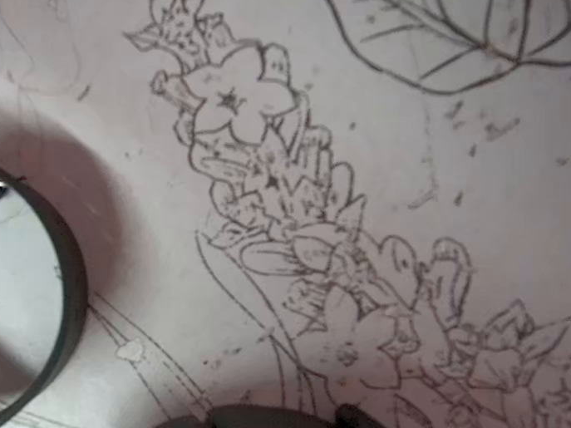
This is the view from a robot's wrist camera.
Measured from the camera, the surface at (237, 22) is 5 inches away.
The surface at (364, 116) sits 5 inches from the camera.
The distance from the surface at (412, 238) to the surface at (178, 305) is 2 inches.
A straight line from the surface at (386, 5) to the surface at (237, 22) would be 1 inch long.
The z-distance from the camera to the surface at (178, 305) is 5 inches.
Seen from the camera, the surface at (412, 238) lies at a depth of 5 inches.
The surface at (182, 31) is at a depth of 5 inches.
